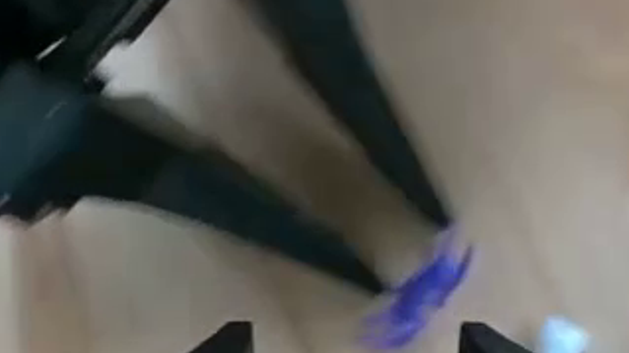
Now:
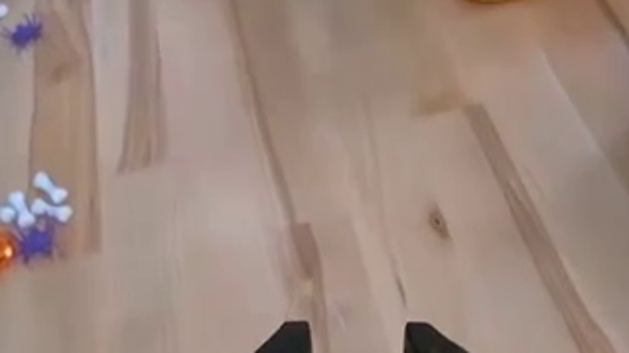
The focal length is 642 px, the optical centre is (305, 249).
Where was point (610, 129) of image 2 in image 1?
out of view
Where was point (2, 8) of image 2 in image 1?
out of view
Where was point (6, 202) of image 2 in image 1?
out of view
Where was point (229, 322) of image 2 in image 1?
out of view
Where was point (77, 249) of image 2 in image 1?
out of view
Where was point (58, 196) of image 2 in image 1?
out of view
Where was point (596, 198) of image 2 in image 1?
out of view
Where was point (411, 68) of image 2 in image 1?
[575, 31]
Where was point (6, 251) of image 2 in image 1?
out of view
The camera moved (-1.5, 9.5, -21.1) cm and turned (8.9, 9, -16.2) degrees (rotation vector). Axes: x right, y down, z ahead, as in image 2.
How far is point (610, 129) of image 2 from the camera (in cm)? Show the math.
Same point in image 1: out of view, so can't triangulate
Estimated depth ~ 32.9 cm
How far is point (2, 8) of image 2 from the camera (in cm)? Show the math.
Same point in image 1: out of view, so can't triangulate
Estimated depth ~ 46.6 cm
